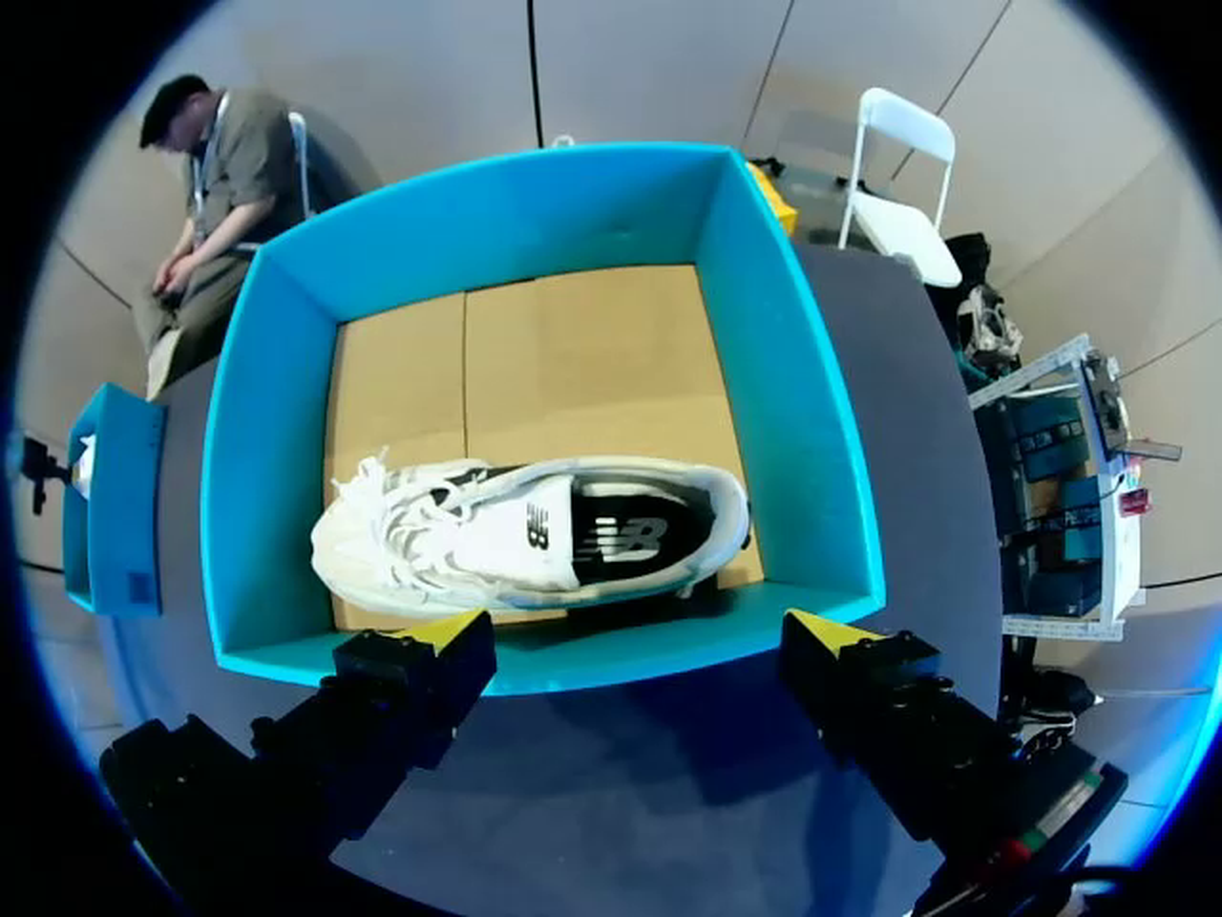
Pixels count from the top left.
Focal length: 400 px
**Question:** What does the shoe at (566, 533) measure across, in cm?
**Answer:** 6.8 cm.

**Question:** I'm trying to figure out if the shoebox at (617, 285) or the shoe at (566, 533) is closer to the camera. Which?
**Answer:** The shoe.

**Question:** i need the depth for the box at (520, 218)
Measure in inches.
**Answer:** 9.8 in.

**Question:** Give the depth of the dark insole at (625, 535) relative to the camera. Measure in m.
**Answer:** 0.244 m.

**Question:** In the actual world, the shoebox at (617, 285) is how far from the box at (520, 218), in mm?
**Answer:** 108 mm.

